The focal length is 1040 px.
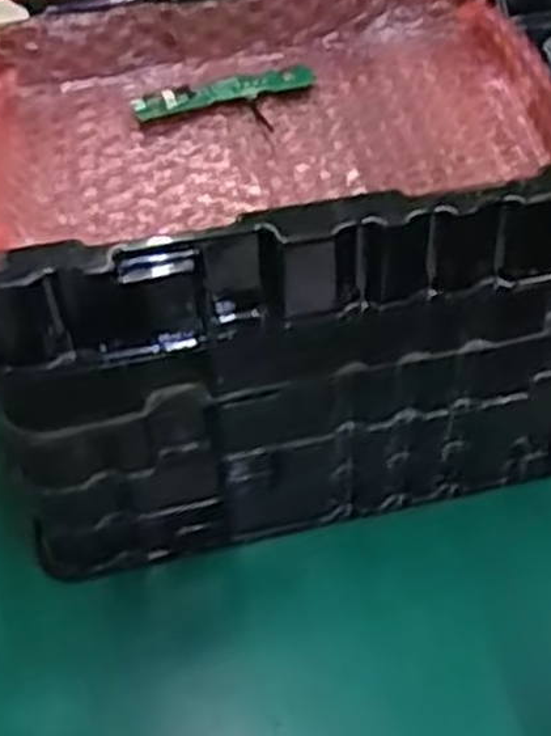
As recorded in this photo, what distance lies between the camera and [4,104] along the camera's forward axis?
1.433ft

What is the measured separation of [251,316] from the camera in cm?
36.0

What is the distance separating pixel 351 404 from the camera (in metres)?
0.41

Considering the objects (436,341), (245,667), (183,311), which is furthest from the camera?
(245,667)

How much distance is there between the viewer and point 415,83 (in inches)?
17.42

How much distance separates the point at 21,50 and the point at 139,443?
0.572ft

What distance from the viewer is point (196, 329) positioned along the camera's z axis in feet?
1.18

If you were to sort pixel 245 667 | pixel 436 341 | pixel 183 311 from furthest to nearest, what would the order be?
pixel 245 667 > pixel 436 341 > pixel 183 311

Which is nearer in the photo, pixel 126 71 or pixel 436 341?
pixel 436 341

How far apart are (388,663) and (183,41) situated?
28.8 cm

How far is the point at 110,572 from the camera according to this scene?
0.47m

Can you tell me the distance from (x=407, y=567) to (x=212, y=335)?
0.17 m

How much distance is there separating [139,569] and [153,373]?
129 millimetres

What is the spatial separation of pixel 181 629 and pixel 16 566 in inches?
3.20

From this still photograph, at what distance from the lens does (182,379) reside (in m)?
0.38

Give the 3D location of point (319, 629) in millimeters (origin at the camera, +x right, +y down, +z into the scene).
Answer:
(20, 113, 458)

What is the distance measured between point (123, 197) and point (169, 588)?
0.18m

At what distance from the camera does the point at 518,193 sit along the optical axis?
344mm

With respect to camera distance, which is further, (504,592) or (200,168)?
(504,592)

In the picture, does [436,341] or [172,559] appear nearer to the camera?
[436,341]

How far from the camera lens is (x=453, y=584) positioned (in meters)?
0.47

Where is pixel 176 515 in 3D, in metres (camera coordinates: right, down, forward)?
(-0.042, 0.062, 0.451)

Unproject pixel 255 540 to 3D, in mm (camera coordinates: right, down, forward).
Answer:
(-8, 77, 474)
